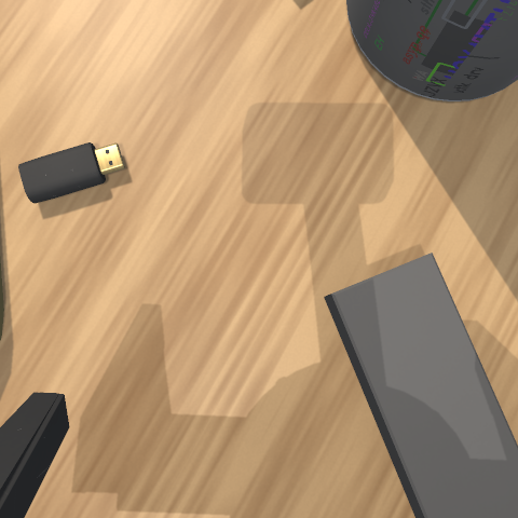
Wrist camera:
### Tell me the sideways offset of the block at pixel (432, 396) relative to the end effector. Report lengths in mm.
35 mm to the right.

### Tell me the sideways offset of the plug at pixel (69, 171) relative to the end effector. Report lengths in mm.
65 mm to the left.

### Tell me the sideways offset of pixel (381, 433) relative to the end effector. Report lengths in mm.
25 mm to the right.

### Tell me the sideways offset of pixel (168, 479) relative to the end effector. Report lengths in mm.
36 mm to the left.

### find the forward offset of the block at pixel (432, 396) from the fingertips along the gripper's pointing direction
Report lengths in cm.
Something like 3.4 cm.

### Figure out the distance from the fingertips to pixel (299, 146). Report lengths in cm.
Around 9.3 cm, I'd say.

